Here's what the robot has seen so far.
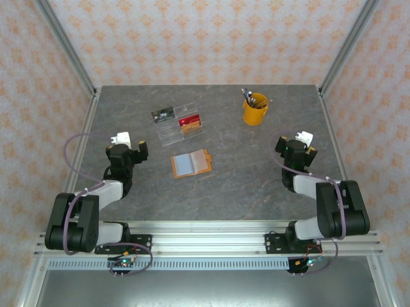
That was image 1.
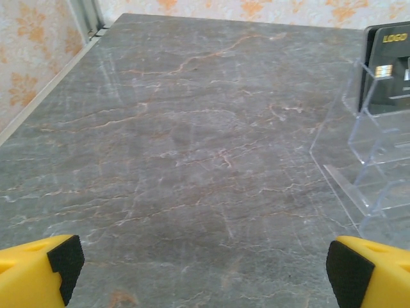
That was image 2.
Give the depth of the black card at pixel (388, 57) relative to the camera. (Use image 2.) Estimated at 161 millimetres.
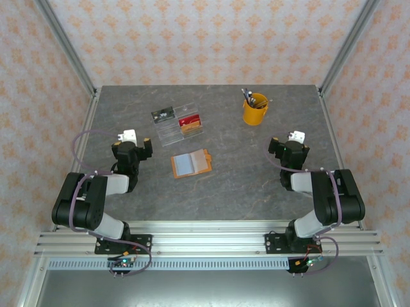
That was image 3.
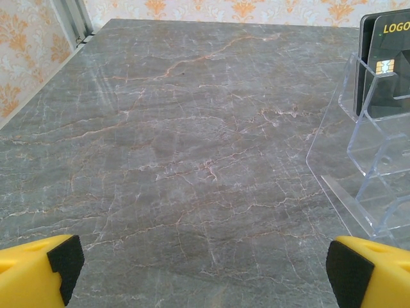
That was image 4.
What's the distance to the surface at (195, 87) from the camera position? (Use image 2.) Depth: 311 millimetres.
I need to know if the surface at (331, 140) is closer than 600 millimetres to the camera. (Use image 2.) Yep.
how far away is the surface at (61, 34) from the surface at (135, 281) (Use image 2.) About 421 millimetres apart.
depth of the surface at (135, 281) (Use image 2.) 172 millimetres or so.
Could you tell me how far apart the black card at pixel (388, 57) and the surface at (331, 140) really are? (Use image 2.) ~103 millimetres
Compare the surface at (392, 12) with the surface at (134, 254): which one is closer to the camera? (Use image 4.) Going with the surface at (392, 12).
